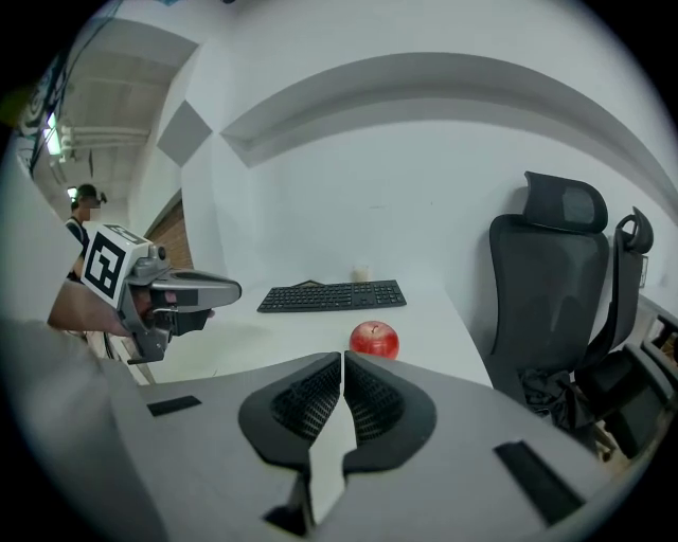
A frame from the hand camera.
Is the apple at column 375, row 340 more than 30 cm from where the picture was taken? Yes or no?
no
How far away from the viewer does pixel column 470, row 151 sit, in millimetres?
About 360 mm.
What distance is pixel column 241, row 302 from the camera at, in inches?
Pixel column 241, row 302 sits about 21.8 in away.
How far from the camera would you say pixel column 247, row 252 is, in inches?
27.7 in, roughly.
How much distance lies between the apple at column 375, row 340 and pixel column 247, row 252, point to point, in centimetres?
That's roughly 71.9 cm.
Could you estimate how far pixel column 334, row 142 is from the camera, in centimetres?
Around 49.8 cm.
